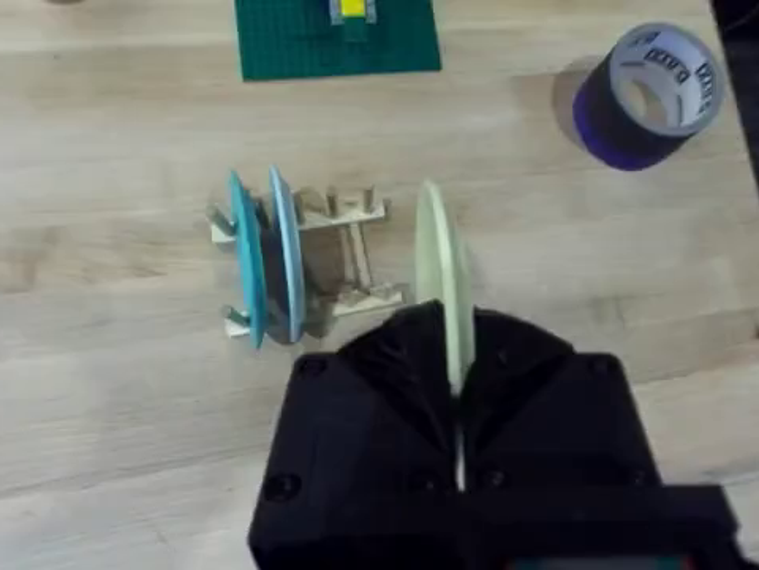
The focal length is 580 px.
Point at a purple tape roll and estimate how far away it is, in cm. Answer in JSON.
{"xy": [652, 92], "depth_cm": 51.3}
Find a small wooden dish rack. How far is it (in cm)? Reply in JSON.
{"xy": [345, 216], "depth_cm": 43.8}
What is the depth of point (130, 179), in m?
0.43
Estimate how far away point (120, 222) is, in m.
0.42
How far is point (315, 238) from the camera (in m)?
0.45
